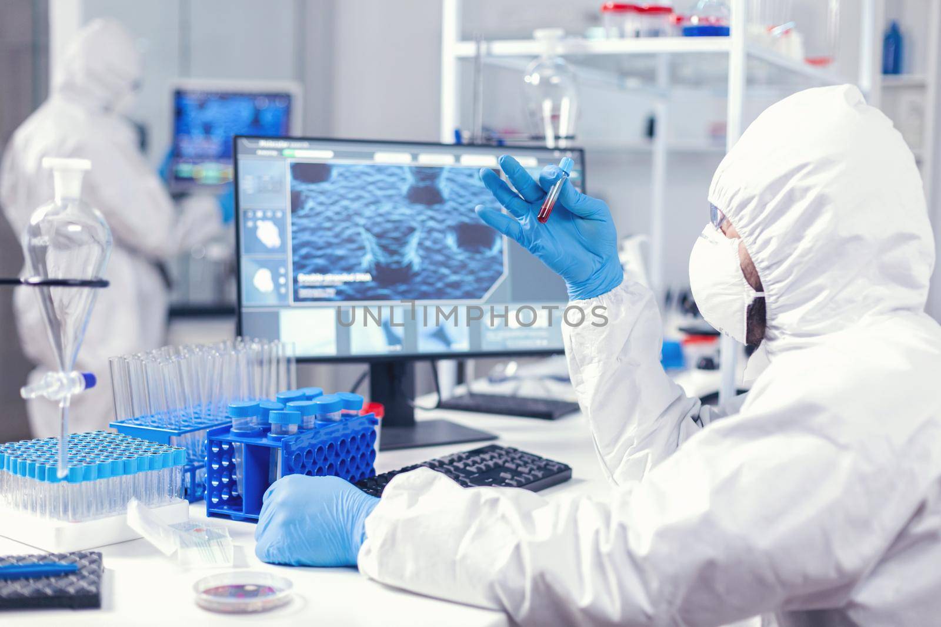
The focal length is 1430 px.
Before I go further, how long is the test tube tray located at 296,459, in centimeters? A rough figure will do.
roughly 20cm
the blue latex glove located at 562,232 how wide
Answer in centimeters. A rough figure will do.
roughly 9cm
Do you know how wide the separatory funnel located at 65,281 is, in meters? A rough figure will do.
roughly 0.09m
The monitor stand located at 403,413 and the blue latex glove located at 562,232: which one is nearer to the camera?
the blue latex glove
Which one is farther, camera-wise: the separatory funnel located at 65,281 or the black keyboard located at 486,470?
the black keyboard
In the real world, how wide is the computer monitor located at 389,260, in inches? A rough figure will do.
roughly 19in
